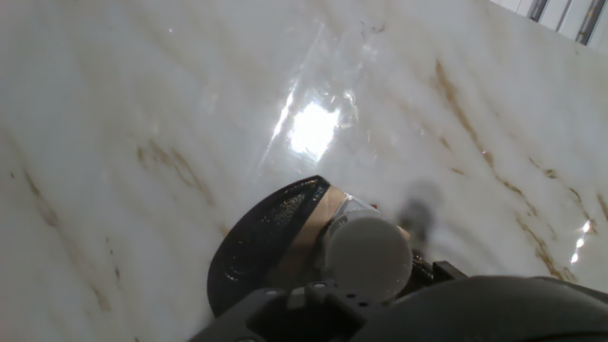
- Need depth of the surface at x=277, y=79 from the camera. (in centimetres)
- The camera is 34.6 centimetres from the surface at x=277, y=79.
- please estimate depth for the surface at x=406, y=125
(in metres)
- Approximately 0.349 metres.
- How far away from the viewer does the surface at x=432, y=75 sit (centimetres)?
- The camera is 35.0 centimetres from the surface at x=432, y=75.
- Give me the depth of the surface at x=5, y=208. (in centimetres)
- 33.7 centimetres, roughly.
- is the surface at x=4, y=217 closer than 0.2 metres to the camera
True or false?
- false
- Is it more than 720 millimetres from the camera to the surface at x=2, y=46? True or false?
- false
